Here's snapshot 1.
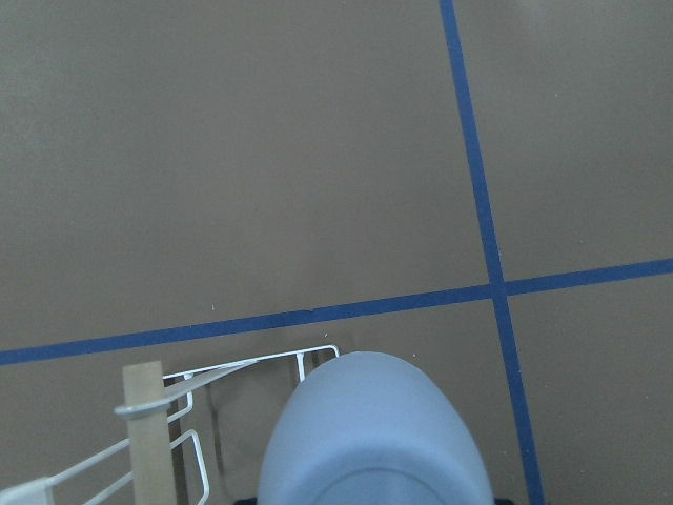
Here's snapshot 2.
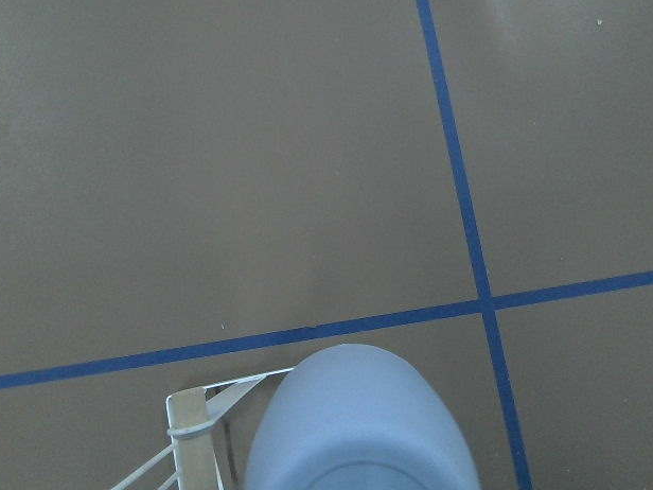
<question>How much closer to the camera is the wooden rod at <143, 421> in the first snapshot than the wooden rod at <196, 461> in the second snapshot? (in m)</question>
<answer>0.027</answer>
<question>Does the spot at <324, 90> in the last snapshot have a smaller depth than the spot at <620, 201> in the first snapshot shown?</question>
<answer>No</answer>
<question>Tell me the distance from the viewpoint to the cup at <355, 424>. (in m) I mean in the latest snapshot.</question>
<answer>0.131</answer>
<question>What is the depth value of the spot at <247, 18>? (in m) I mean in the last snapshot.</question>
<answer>0.421</answer>
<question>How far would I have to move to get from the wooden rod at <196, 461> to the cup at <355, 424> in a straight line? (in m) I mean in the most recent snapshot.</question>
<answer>0.102</answer>
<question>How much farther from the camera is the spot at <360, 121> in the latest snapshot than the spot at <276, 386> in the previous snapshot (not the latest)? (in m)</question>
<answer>0.060</answer>
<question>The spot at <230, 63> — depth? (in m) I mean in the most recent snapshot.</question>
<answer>0.416</answer>
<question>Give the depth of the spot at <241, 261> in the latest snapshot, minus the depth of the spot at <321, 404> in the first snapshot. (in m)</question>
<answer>0.246</answer>
